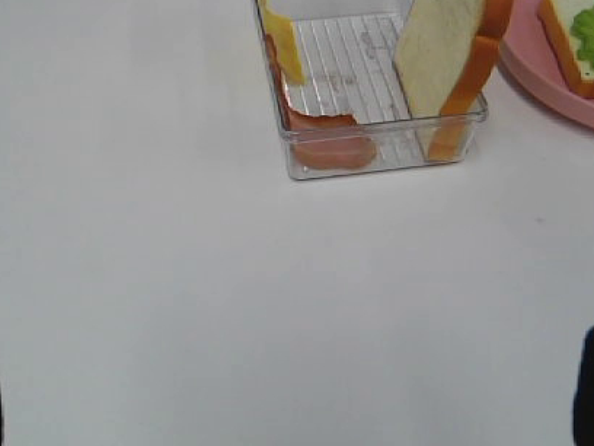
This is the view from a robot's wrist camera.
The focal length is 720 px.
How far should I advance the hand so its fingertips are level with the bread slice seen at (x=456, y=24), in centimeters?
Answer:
Approximately 34.8 centimeters.
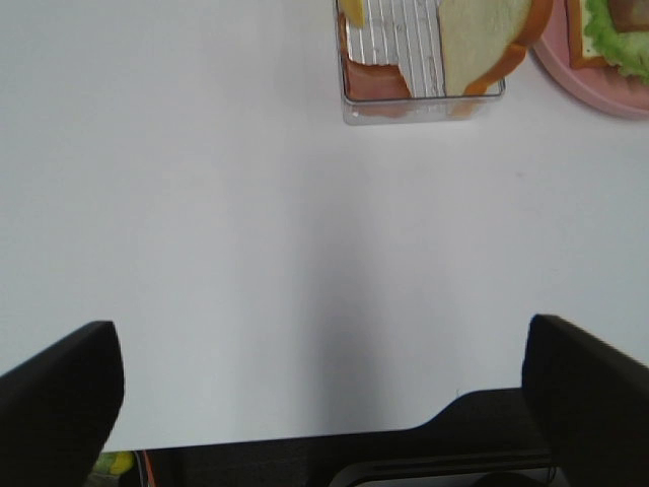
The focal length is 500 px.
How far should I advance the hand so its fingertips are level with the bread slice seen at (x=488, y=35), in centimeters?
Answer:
Approximately 30.7 centimeters.
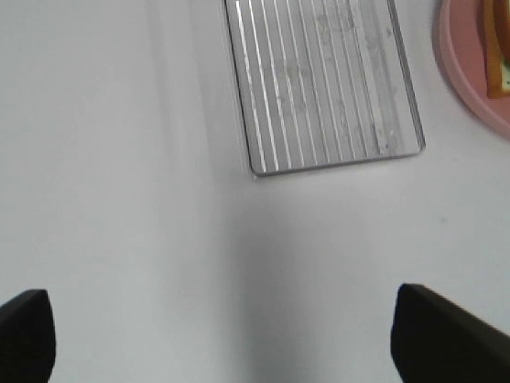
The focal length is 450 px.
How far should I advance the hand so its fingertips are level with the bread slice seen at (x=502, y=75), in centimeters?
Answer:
Approximately 28.6 centimeters.
